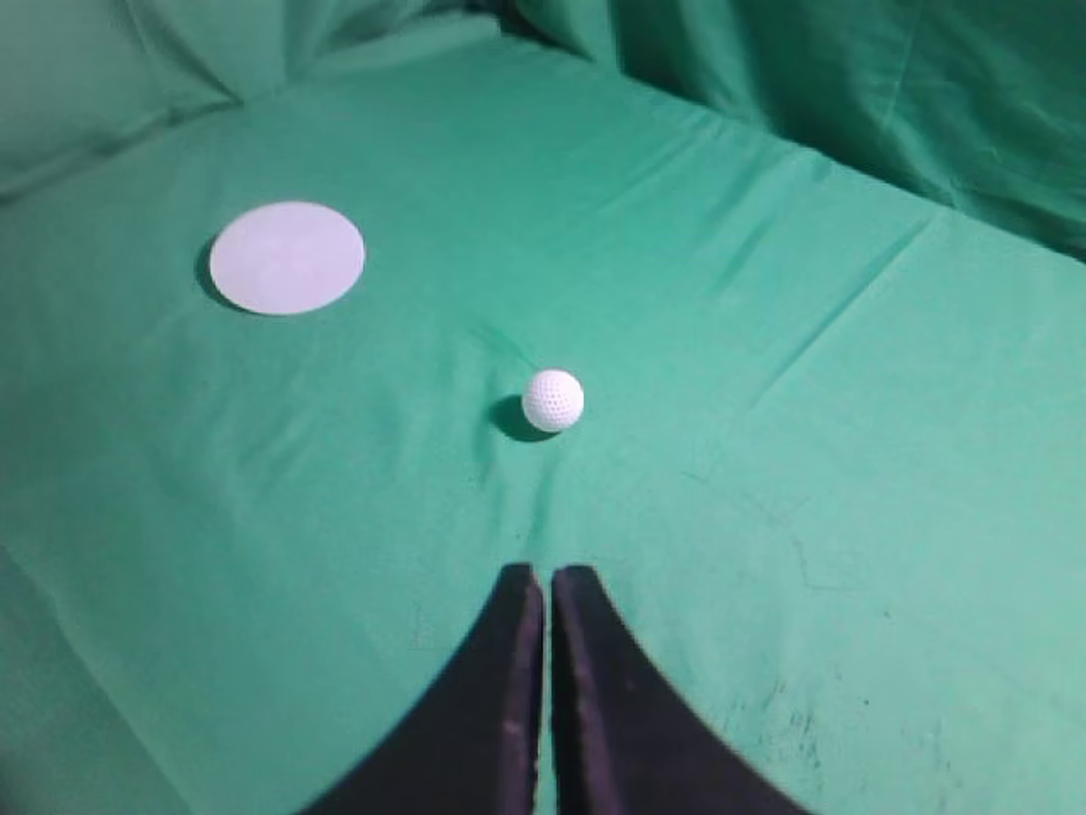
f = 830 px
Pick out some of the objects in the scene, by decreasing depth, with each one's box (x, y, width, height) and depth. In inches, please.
1. white round disc: [209, 202, 156, 112]; 26.5 in
2. white golf ball: [523, 368, 61, 65]; 20.4 in

